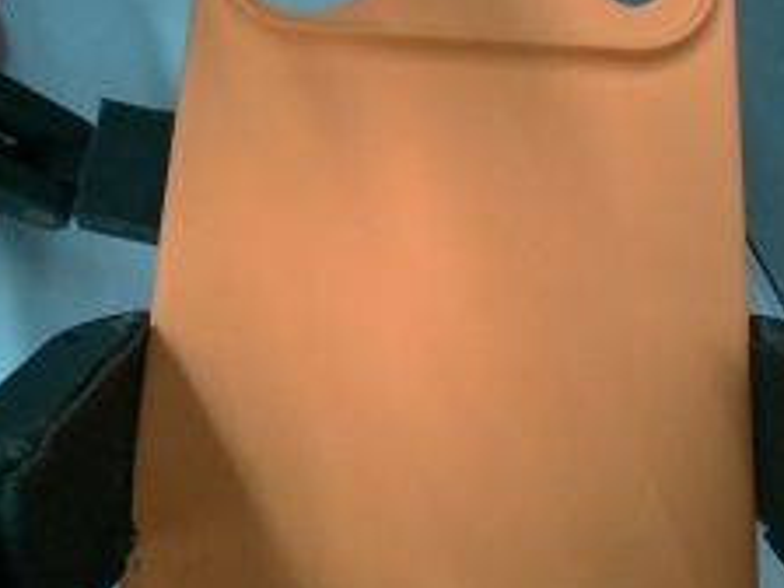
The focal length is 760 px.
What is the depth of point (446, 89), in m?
0.09
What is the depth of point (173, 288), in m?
0.08
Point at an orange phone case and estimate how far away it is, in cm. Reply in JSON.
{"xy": [446, 474], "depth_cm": 7.9}
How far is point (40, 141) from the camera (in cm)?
12.6
